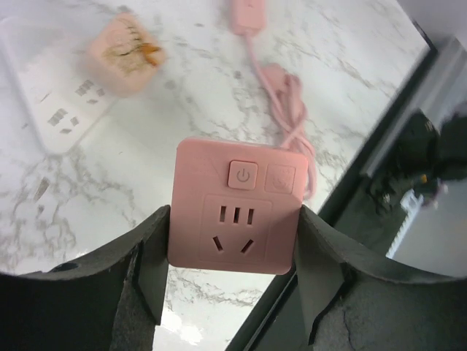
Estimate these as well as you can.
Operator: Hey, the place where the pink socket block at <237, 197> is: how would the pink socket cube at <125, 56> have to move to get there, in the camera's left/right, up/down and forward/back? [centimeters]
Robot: Right by 10.4 cm / down by 12.1 cm / back by 13.8 cm
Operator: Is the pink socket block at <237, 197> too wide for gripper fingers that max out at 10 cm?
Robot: No
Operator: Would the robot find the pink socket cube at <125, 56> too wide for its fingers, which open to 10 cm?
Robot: No
